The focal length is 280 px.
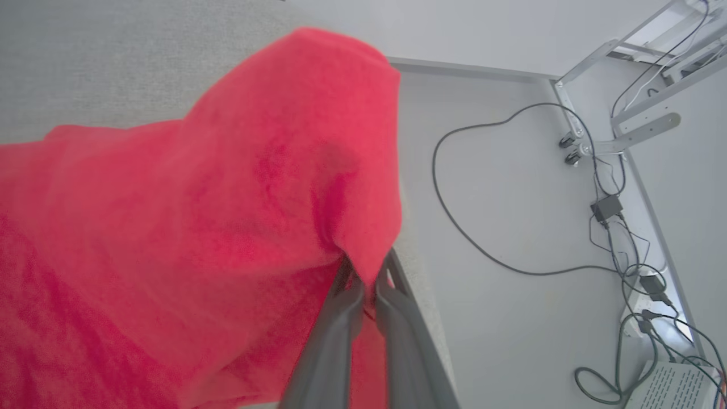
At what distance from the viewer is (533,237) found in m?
0.721

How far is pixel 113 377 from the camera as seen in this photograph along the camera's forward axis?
14.5 cm

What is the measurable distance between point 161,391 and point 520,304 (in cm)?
72.4

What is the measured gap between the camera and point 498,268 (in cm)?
67.6

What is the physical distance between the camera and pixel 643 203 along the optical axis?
85.9 cm

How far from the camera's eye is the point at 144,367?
5.82 inches

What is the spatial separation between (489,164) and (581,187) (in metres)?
0.320

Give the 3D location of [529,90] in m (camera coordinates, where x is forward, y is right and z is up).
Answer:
(0.899, 0.540, 0.370)

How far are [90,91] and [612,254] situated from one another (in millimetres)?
1109

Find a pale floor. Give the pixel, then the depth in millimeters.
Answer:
[512,312], 652 millimeters

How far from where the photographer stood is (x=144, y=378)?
14.6 cm

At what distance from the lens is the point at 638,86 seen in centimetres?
104.6

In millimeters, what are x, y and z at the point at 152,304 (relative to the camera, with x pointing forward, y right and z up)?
(145, -111, -53)

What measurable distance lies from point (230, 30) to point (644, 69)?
158.9cm

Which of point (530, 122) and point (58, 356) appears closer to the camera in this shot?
point (58, 356)

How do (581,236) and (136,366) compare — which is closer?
(136,366)

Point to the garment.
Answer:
(227, 198)

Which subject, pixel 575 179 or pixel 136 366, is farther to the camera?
pixel 575 179

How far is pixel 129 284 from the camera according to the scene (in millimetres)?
147
